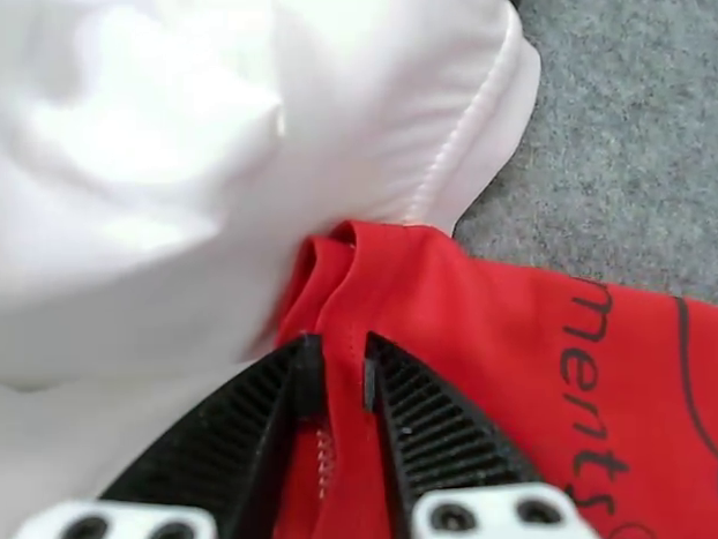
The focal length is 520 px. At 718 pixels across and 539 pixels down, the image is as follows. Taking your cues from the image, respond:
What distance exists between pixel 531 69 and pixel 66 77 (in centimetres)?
11.2

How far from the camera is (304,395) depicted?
118 mm

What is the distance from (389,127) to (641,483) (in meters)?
0.11

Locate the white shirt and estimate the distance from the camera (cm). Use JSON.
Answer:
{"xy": [139, 144], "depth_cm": 7.1}

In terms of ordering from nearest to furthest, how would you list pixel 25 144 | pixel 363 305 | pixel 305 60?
pixel 25 144 < pixel 305 60 < pixel 363 305

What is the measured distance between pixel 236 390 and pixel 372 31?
0.245 ft

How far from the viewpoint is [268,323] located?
0.435ft

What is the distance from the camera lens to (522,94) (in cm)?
14.0

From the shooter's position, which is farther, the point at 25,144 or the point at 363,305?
the point at 363,305

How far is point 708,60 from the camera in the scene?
199 mm

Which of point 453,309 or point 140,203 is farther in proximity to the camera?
point 453,309

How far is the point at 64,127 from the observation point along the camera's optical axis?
6.9 cm

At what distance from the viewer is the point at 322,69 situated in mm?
98

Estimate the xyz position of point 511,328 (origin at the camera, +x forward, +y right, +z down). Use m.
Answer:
(0.138, 0.040, 0.015)

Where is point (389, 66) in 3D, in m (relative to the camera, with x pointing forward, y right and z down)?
(0.107, 0.006, -0.041)

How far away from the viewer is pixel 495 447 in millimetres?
89

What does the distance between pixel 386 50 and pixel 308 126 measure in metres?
0.02

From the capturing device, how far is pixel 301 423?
12.1cm
